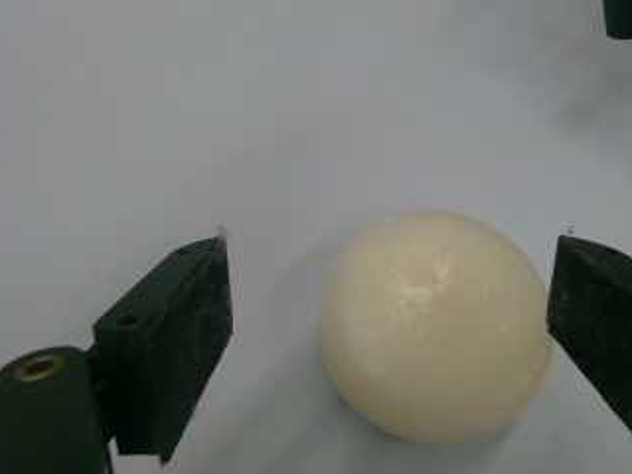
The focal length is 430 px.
which one is more distant point <496, 407> or point <552, 158>
=> point <552, 158>
is the camera less than 9cm away from point <631, 230>
=> nope
Estimate depth: point <394, 38>. Report lengths in centimeters.
=> 23.1
Report the point-to-point distance between point <394, 38> and point <552, 158>. Report lengths in centimeters.
=> 10.7
which of point <277, 326> and point <429, 245> does the camera see from farther away
=> point <277, 326>
